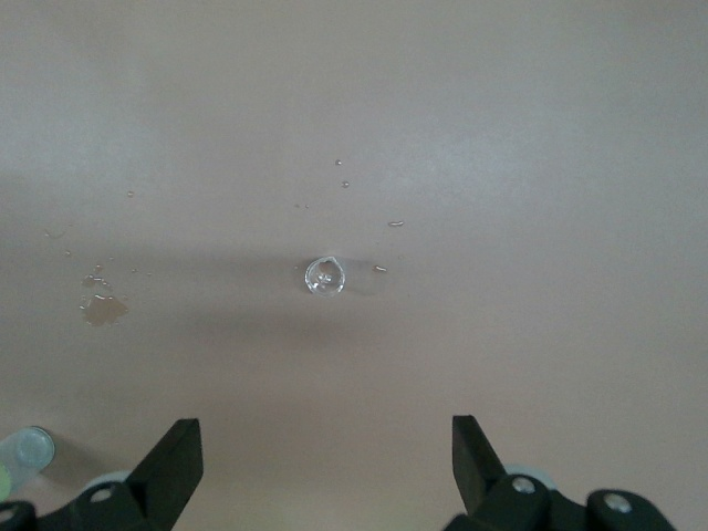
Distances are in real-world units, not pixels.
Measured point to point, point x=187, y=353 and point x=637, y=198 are 67.2 centimetres apart.
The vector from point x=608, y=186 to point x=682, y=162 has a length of 9.6 centimetres.
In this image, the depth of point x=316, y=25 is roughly 56.2 centimetres.
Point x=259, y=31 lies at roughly 56.7 centimetres from the camera.
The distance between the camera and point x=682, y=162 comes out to 55.9 centimetres.
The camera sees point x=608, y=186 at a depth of 56.9 centimetres.
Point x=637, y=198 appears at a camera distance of 56.9 centimetres.
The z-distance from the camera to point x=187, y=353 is 63.9 centimetres.
